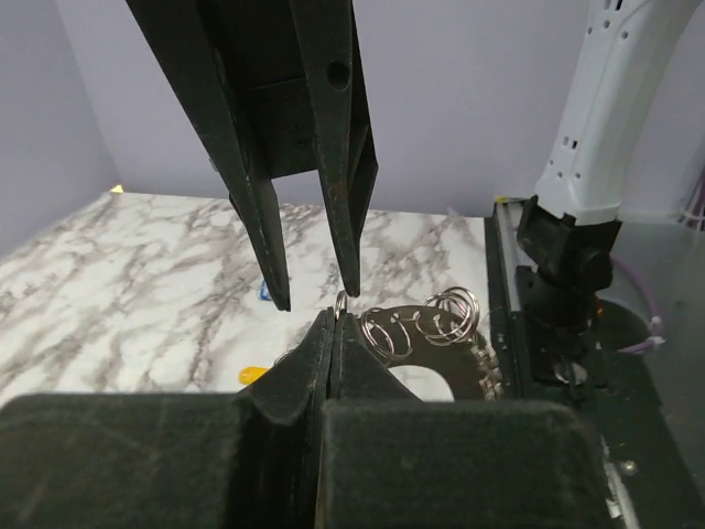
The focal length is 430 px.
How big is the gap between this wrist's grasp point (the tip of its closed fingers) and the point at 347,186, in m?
0.052

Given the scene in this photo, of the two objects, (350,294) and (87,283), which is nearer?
(350,294)

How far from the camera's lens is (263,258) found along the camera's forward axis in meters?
0.162

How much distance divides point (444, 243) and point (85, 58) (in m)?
0.691

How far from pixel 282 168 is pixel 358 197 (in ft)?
0.123

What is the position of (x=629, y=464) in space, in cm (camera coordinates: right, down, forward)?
(22.7, 16.1, 35.2)

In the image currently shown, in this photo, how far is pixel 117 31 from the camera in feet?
2.308

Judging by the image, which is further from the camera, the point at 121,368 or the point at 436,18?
the point at 436,18

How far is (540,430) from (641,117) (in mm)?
396

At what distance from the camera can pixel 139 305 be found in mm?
544

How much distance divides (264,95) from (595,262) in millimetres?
358

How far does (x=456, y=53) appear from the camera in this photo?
63.1 centimetres

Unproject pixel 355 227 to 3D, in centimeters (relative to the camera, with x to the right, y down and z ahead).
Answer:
(0.0, -1.8, 18.1)

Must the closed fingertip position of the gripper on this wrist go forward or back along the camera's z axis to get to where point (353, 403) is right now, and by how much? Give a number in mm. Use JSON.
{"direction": "back", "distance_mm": 115}

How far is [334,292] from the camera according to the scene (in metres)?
0.558

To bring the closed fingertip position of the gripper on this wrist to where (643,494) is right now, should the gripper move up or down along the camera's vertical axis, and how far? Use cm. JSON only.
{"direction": "down", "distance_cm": 15.6}

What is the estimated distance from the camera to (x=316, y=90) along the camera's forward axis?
151 millimetres

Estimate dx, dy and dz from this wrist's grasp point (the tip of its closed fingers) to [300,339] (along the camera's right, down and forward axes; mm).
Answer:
(-56, 60, 338)

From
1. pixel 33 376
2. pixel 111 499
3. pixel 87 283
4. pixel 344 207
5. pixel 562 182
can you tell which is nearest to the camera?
pixel 111 499

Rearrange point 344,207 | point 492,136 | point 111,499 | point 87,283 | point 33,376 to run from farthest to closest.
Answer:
point 492,136 → point 87,283 → point 33,376 → point 344,207 → point 111,499

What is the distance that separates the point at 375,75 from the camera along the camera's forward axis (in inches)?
26.35

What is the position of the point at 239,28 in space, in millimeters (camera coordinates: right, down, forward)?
(-40, -83, 147)

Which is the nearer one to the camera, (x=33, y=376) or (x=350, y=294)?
(x=350, y=294)

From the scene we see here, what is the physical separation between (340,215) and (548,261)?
1.080ft

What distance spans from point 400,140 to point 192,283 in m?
0.403

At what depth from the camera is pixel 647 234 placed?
65.0cm

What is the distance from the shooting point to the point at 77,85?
752 mm
